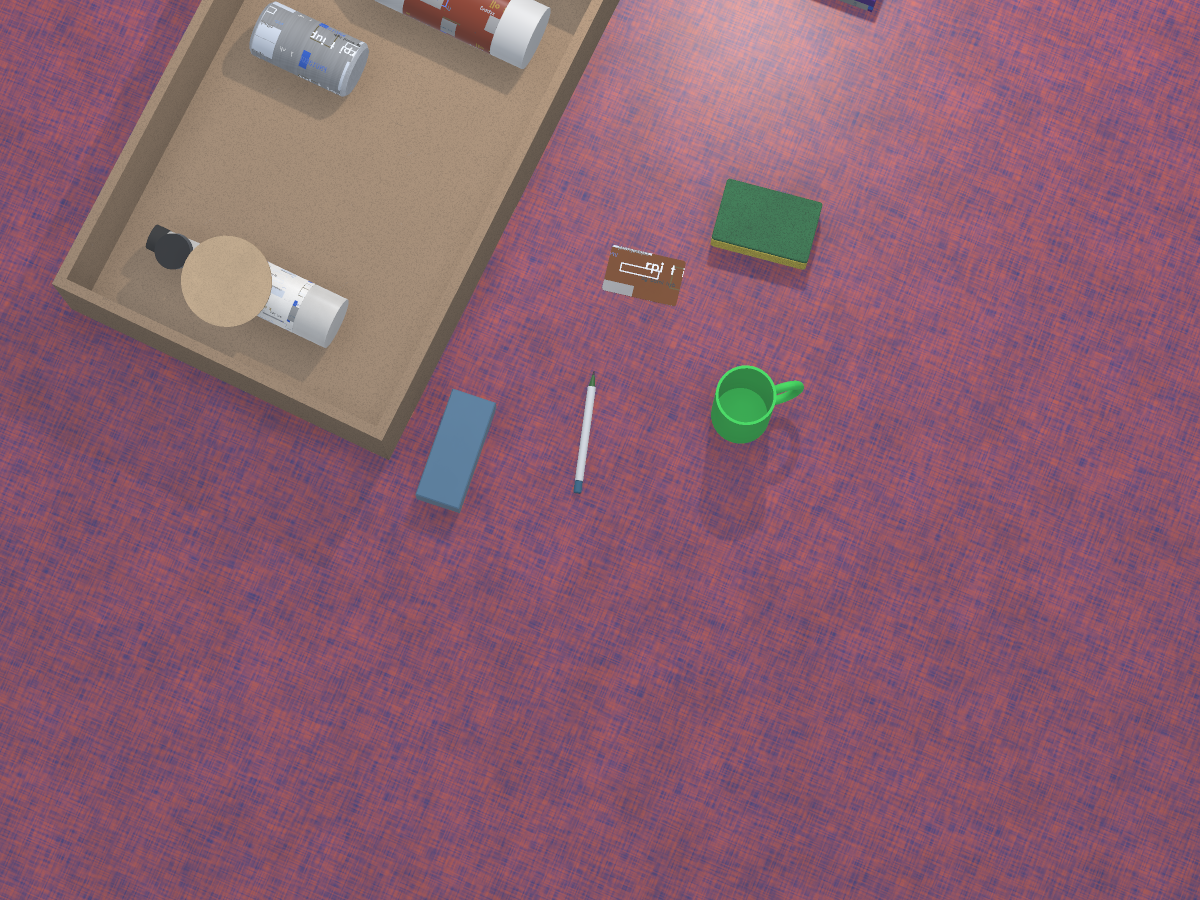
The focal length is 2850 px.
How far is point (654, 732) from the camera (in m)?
3.137
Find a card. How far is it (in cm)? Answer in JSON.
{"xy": [644, 275], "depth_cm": 322.8}
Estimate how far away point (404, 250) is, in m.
3.229
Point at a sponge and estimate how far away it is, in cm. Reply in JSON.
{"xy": [766, 224], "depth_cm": 320.3}
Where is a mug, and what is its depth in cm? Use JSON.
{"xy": [748, 403], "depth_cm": 320.0}
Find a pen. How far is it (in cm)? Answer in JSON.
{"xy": [585, 436], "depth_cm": 318.7}
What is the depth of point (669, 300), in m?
3.223
